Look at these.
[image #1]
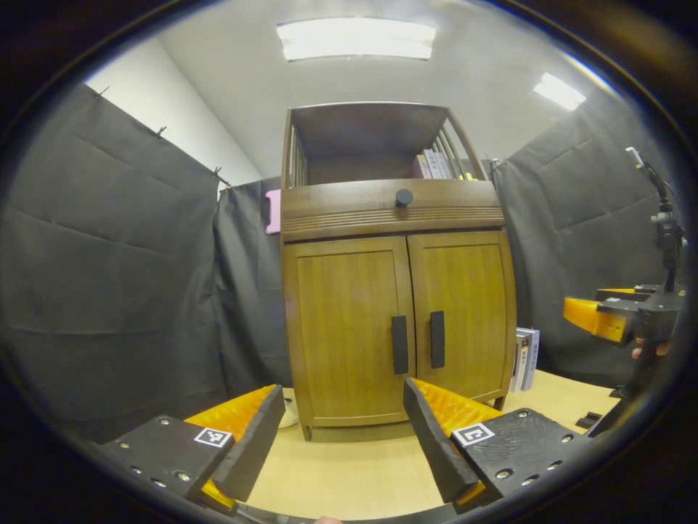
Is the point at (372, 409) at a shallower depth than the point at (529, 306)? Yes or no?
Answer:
yes
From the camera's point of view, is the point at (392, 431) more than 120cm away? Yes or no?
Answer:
no
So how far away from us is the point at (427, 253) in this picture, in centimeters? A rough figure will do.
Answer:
50cm
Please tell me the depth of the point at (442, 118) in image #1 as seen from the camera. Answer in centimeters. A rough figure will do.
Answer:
69cm
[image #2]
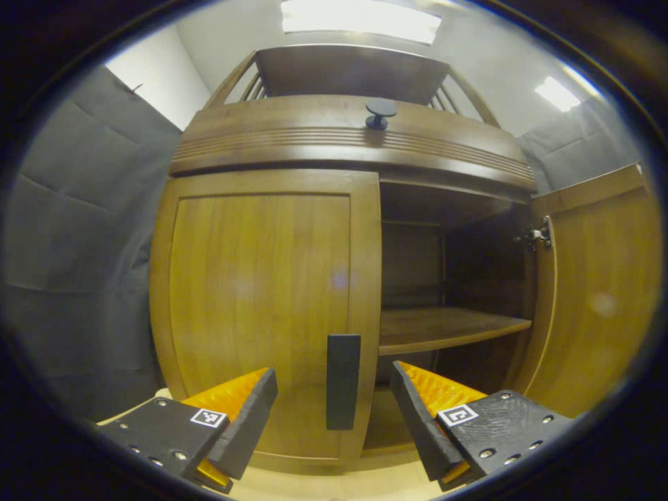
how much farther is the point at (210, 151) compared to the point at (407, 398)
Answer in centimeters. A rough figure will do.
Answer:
16cm
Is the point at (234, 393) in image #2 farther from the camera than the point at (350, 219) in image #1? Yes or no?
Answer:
no
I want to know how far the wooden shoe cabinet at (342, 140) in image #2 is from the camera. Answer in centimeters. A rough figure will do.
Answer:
27cm
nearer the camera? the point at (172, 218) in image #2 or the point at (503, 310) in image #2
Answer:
the point at (172, 218) in image #2
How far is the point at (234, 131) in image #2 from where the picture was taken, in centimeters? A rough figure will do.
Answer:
27cm
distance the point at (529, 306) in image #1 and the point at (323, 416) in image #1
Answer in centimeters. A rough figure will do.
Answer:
83cm
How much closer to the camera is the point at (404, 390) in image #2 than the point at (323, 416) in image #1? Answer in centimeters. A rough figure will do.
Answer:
35cm
